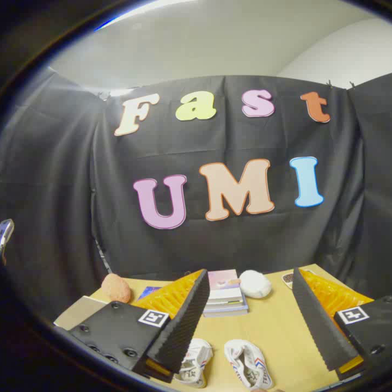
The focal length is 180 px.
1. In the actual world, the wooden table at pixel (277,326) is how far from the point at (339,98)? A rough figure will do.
Roughly 1675 mm in a straight line.
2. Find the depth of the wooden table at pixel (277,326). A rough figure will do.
About 376 mm.
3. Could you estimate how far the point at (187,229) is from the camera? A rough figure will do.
984 mm from the camera.
